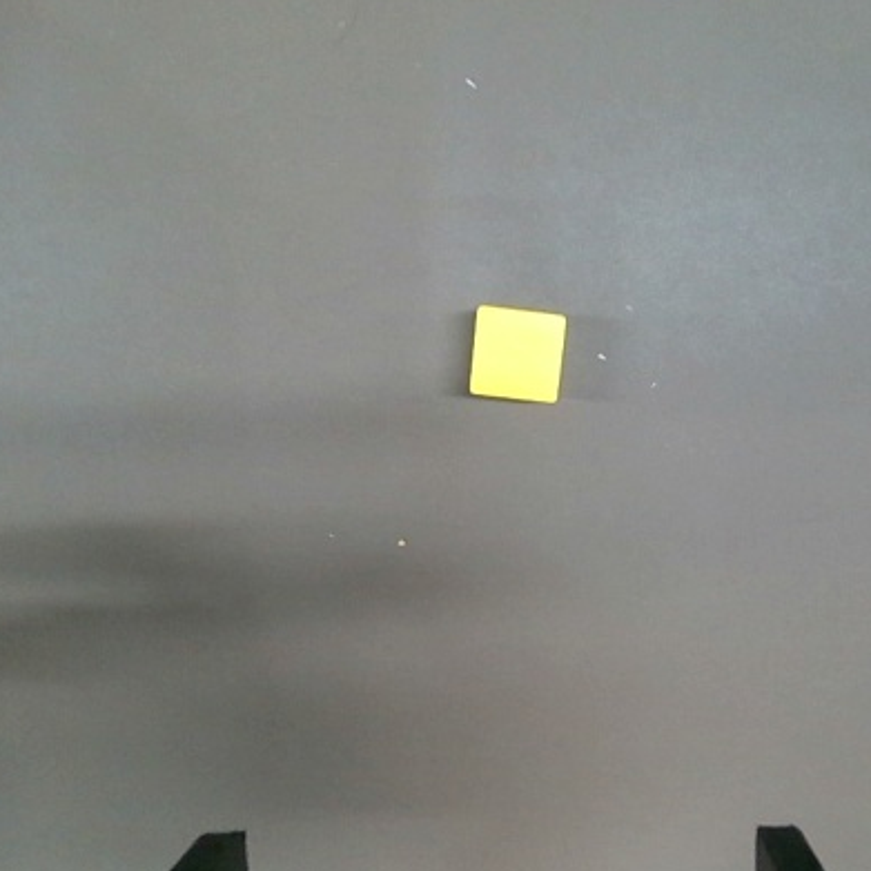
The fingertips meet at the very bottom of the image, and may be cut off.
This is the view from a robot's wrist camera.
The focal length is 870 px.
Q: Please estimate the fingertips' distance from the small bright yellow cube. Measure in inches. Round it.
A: 14 in.
